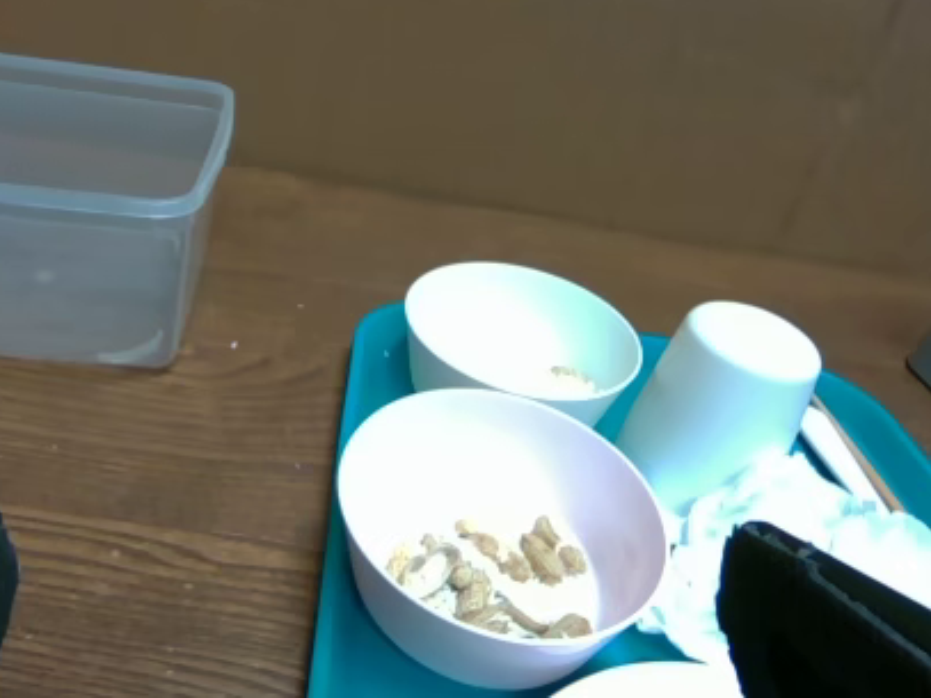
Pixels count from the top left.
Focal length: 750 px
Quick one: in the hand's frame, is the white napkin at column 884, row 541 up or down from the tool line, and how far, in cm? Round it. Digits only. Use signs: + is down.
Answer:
14
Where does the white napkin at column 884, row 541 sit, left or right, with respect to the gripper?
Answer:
right
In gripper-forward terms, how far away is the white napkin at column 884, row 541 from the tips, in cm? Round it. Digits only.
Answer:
14
